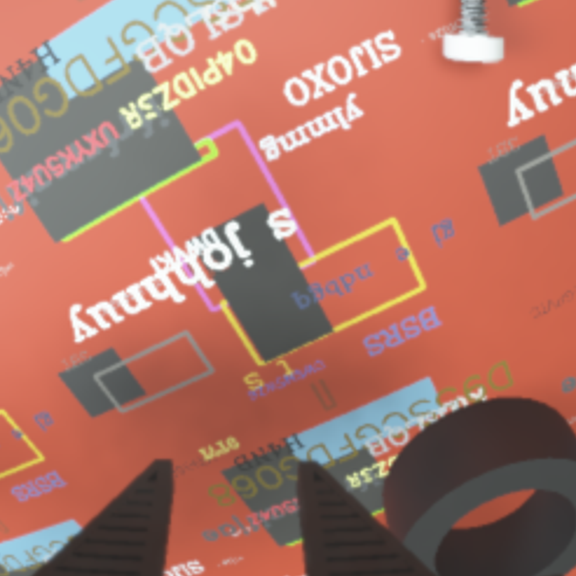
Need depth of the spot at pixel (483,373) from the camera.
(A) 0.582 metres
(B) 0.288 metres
(B) 0.288 metres
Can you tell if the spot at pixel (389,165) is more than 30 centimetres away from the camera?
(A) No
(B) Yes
(A) No
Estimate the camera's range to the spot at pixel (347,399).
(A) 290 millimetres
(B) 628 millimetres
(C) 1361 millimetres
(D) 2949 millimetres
(A) 290 millimetres
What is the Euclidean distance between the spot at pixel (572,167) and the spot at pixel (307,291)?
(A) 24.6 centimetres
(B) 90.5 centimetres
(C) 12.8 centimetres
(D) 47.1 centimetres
(C) 12.8 centimetres
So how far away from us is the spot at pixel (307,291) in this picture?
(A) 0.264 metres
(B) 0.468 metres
(A) 0.264 metres
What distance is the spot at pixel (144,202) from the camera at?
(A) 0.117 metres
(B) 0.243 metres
(B) 0.243 metres
